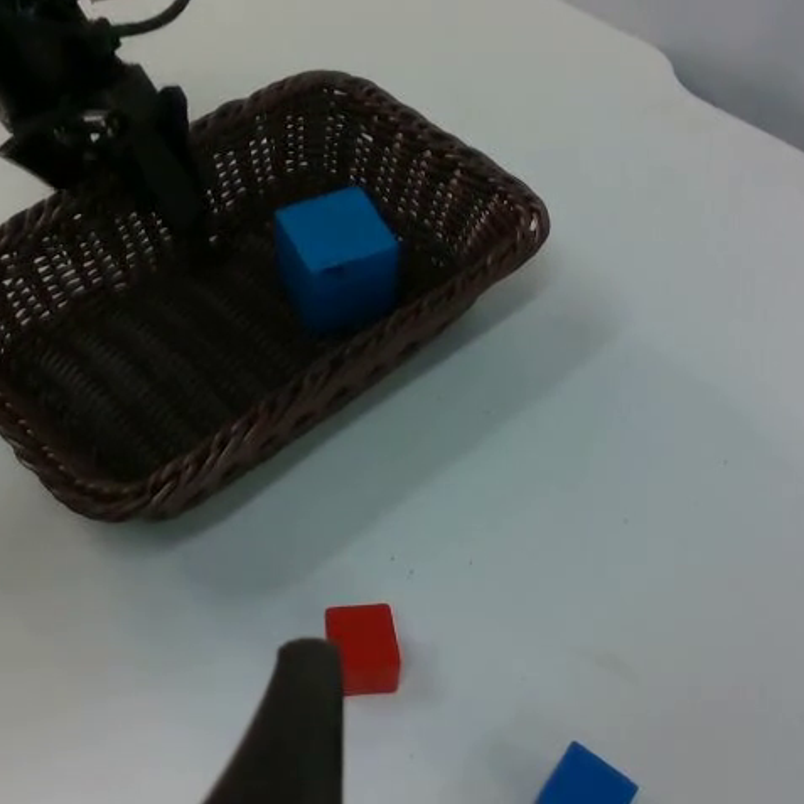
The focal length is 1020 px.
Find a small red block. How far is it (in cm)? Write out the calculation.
Location: (358, 629)
Opposite edges: (355, 606), (373, 693)
Span in pixels = √((373 - 355)² + (693 - 606)²) = 89 px
True span ≈ 3.8 cm
Distance = focal length × true span / span in pixels = 1020 × 3.8 / 89 = 43.6 cm
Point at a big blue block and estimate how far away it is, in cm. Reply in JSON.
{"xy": [336, 246], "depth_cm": 52.1}
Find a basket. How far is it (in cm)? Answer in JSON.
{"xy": [140, 364], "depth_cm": 55.5}
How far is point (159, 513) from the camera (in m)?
0.46
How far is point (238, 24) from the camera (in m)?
0.76
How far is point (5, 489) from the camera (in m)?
0.51
